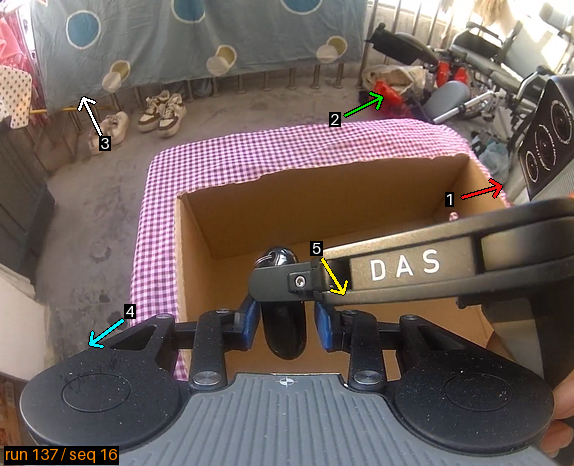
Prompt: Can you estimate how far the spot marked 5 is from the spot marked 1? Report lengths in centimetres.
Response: Best guess: 140.9 cm.

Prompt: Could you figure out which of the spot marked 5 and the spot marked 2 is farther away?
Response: My answer is the spot marked 2.

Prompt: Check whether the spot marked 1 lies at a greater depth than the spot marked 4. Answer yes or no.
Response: Yes

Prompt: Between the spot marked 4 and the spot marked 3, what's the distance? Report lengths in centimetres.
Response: About 122.5 cm, straight-line.

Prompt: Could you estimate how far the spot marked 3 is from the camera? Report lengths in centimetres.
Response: Roughly 101.2 cm.

